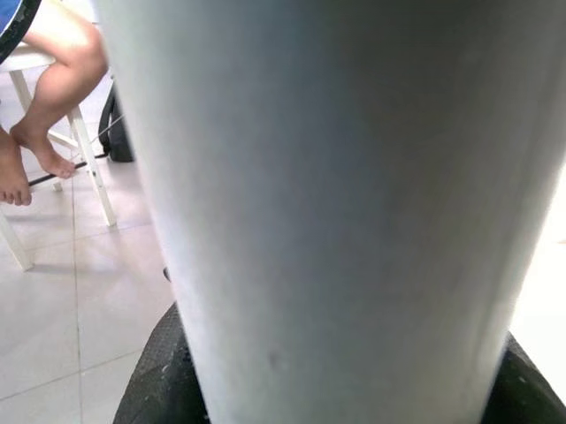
The estimated depth of the leg at (x=328, y=212) from the camera is 0.047 meters.
The direct distance between the spot at (x=215, y=91) and the leg at (x=328, y=212) works out to 0.021 meters.
The camera sees the spot at (x=421, y=198) at a depth of 0.046 meters.
The spot at (x=219, y=106) appears at a camera distance of 0.046 meters.
